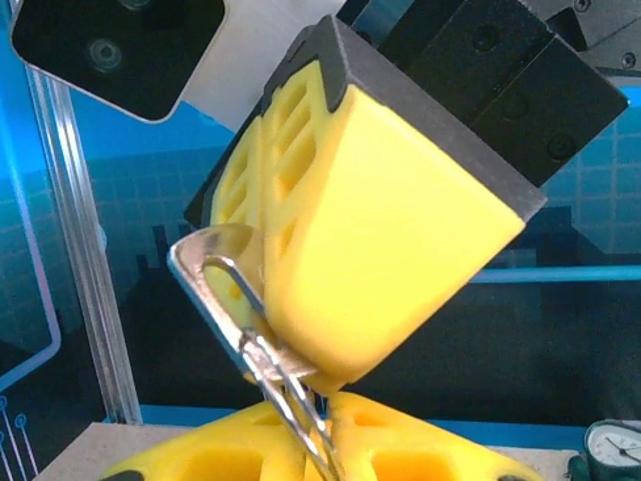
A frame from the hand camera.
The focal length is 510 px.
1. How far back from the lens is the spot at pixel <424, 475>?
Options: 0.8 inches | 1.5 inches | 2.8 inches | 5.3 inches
2.8 inches
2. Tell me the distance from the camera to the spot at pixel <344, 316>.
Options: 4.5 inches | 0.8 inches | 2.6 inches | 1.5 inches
2.6 inches
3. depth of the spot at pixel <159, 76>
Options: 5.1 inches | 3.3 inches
5.1 inches
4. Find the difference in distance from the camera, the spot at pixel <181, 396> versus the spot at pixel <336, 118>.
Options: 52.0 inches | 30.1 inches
30.1 inches
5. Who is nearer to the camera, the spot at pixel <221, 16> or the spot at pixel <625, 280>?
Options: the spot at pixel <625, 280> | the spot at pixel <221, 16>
the spot at pixel <221, 16>
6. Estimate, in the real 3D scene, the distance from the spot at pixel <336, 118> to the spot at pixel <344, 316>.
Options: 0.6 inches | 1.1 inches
1.1 inches
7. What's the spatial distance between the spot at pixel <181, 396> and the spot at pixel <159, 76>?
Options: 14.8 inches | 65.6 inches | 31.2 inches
31.2 inches
